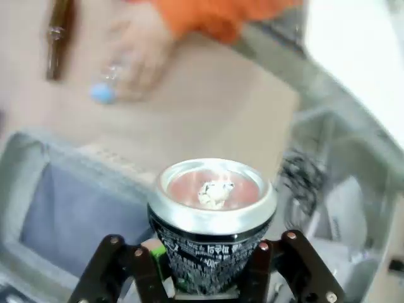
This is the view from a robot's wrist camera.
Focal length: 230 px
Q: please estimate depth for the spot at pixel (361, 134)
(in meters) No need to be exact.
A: 1.24
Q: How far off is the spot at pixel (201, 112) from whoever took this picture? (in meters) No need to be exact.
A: 0.39
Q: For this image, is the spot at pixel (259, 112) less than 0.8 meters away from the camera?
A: Yes.
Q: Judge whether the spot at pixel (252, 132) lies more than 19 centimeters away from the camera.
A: Yes.
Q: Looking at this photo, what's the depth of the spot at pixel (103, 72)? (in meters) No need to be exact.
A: 0.35
